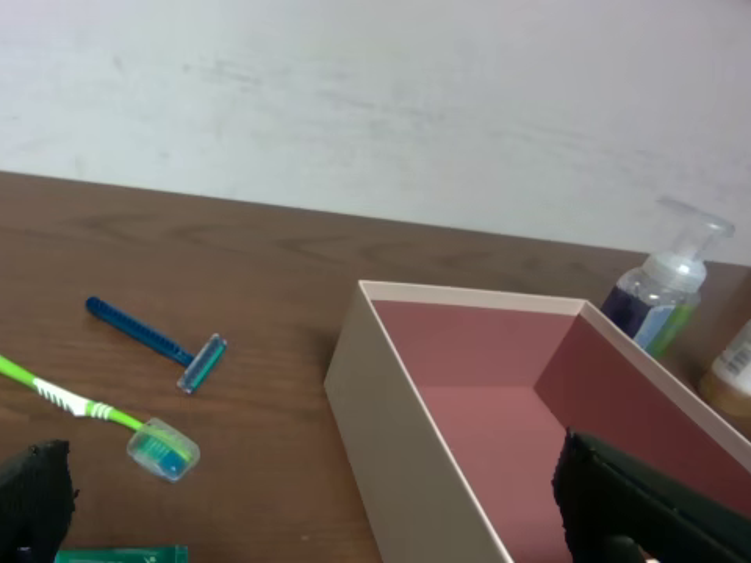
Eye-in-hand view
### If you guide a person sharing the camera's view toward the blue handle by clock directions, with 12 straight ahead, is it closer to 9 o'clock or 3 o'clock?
9 o'clock.

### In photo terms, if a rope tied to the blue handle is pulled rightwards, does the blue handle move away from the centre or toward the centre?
Toward the centre.

